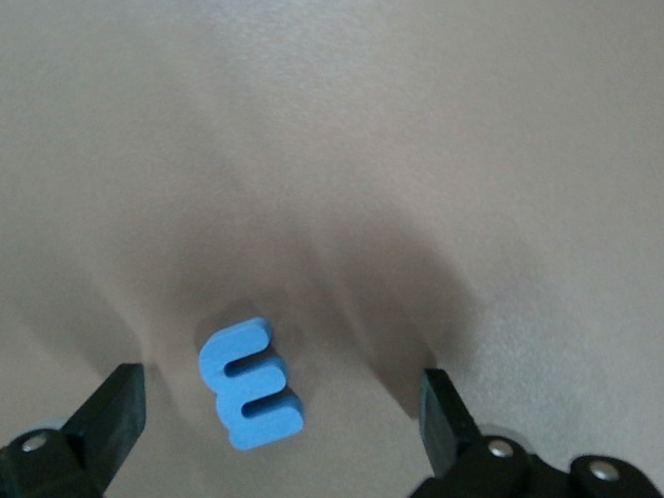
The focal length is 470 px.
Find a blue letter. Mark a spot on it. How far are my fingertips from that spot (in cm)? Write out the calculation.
Where the fingertips would meet: pixel (283, 389), depth ≈ 16.4 cm
Blue letter: pixel (247, 387), depth ≈ 14.3 cm
Forward = object depth - fingertip depth = 14.3 - 16.4 = -2.1 cm
Right of the fingertips ≈ -0.9 cm
Down from the fingertips ≈ -0.9 cm
Distance = √(forward² + right² + down²) = √((-2.1)² + (-0.9)² + (-0.9)²) = 2.5 cm
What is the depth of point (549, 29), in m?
0.13
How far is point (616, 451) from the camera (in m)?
0.15
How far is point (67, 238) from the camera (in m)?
0.15
